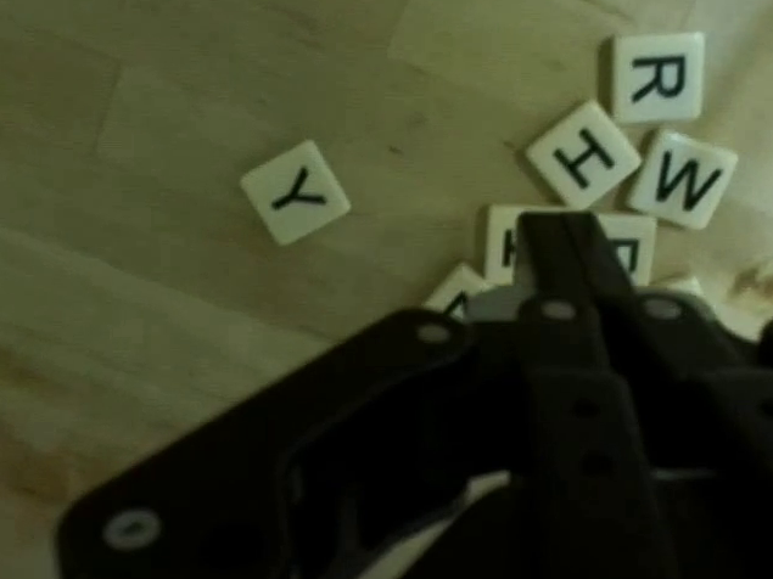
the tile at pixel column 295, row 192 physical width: 19 mm
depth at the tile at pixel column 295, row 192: 198 mm
